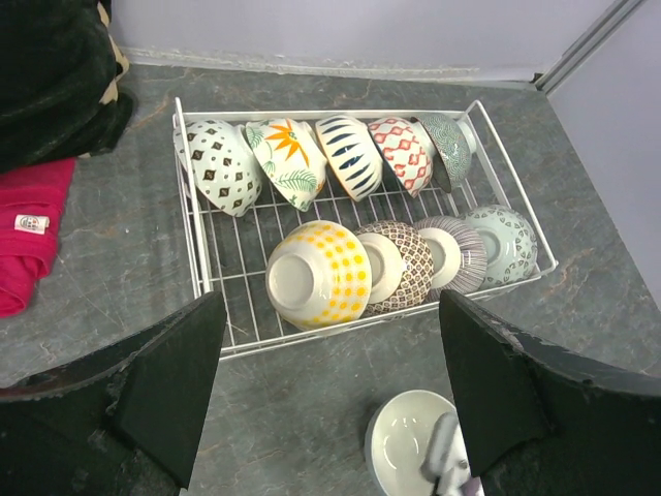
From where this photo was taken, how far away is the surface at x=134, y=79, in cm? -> 56.0
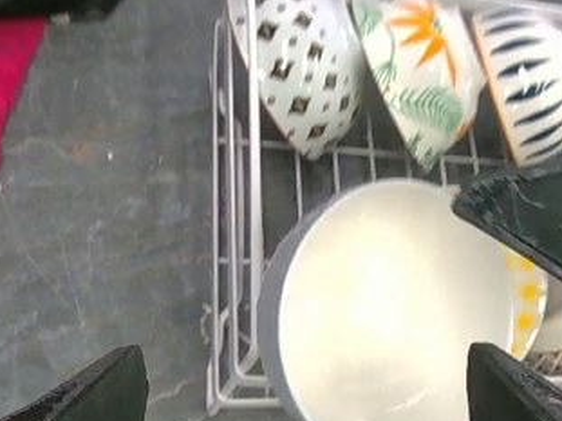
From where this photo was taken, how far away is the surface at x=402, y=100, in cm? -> 40.6
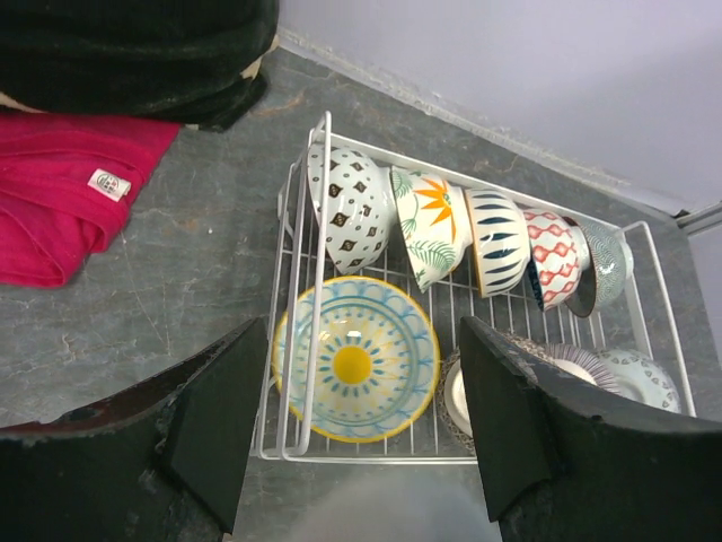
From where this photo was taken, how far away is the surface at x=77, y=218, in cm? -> 34.6
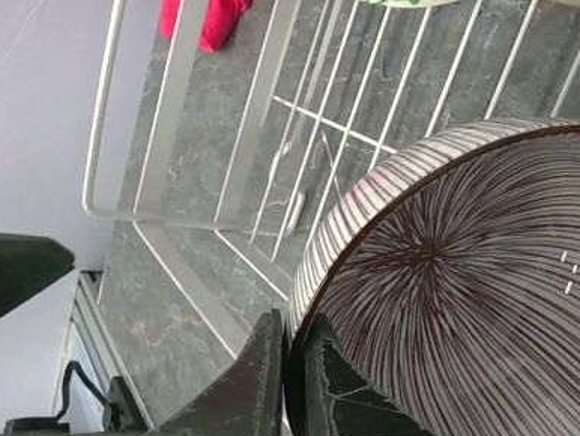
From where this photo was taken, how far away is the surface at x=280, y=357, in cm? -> 10.8
